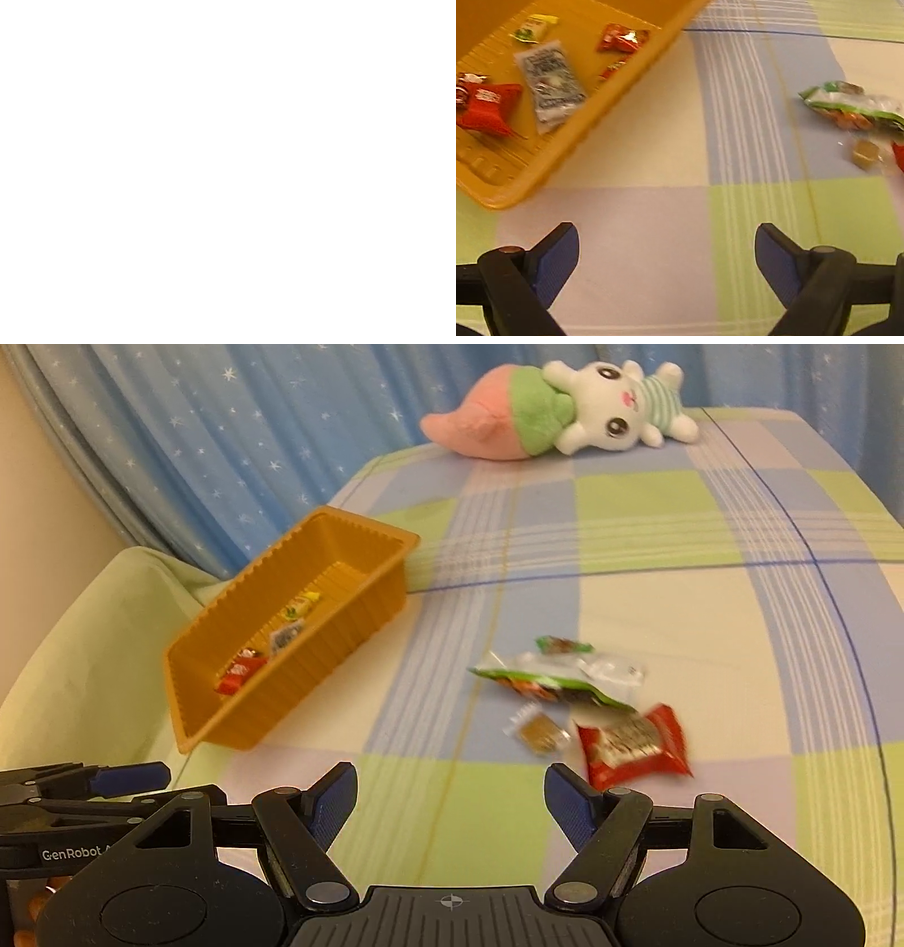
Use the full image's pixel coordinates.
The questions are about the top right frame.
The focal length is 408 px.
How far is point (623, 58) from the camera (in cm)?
34.4
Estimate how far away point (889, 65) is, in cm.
38.8
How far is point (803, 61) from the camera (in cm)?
38.0
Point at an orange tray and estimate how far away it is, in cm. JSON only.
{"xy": [555, 151], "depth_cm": 22.2}
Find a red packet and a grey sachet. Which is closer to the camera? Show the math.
Red packet: at (488, 112), depth ~ 27.9 cm
Grey sachet: at (551, 81), depth ~ 31.0 cm
Comparison: 27.9 < 31.0
Answer: red packet
